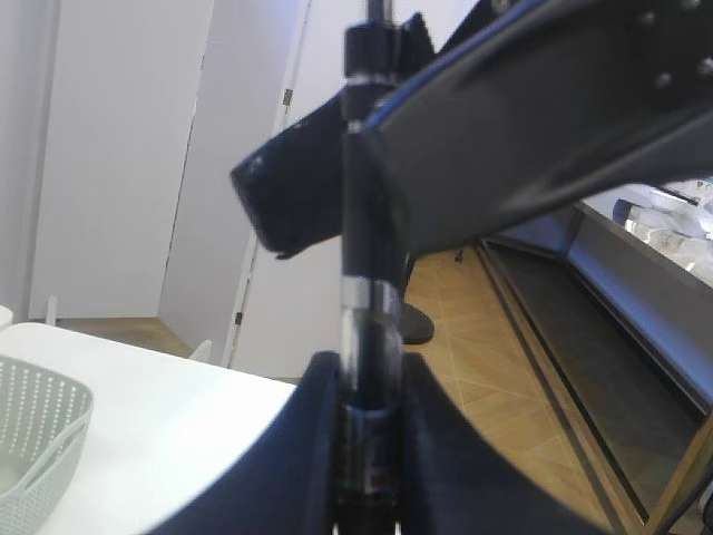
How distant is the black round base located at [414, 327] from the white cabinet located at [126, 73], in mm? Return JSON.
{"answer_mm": 1599}
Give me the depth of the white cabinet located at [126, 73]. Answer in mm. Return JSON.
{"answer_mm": 1574}
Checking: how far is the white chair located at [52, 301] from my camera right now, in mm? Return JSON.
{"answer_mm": 1743}
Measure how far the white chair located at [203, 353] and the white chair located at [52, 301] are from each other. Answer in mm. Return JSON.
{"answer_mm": 511}
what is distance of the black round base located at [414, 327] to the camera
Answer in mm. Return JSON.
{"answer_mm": 2548}
